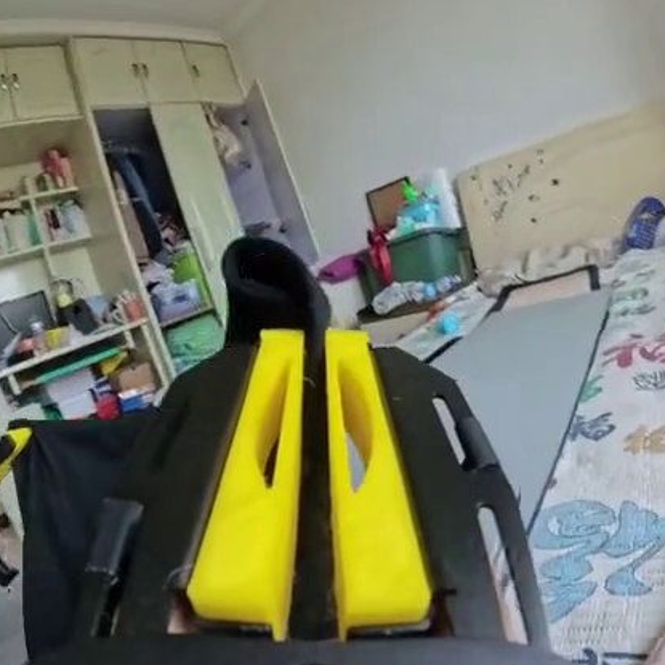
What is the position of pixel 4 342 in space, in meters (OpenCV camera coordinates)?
(-2.651, 0.062, 3.087)

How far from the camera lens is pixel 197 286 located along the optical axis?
13.051 ft

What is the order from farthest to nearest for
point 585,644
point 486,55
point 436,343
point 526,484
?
point 486,55, point 436,343, point 526,484, point 585,644

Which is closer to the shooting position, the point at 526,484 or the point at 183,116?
the point at 526,484

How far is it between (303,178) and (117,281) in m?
2.031

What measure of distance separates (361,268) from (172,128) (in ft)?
7.344

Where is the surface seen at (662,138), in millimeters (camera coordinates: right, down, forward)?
(2228, -1311, 2431)

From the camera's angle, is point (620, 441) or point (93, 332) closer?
point (620, 441)

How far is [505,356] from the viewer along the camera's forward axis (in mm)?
1519

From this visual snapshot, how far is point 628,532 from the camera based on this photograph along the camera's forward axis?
1.783 feet

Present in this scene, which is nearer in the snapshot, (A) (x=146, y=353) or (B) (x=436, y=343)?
(B) (x=436, y=343)

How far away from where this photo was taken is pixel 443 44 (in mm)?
3185

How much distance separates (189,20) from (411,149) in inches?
110.16

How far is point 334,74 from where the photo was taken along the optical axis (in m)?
3.837

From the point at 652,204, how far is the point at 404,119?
81.58 inches

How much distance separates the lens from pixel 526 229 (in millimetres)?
3163

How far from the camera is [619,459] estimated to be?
0.720 meters

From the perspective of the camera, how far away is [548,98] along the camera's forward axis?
285.0 centimetres

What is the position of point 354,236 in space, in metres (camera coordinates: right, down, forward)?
(0.209, -0.895, 4.169)

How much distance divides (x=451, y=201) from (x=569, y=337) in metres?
2.293

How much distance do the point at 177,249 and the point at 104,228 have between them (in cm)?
68.7

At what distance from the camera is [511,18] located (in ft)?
9.187

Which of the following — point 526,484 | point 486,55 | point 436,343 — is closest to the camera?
point 526,484
